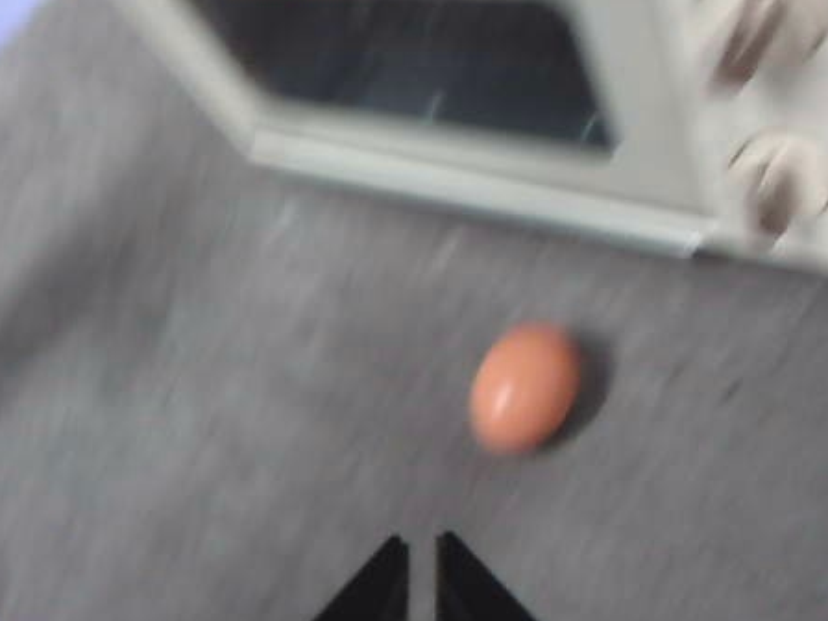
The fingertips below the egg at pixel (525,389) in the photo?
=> Yes.
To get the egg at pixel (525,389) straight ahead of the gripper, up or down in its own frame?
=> Go down.
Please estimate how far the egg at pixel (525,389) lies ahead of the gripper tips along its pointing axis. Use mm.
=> The egg at pixel (525,389) is 213mm ahead.
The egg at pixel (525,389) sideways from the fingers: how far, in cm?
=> 4.4cm to the right, approximately.
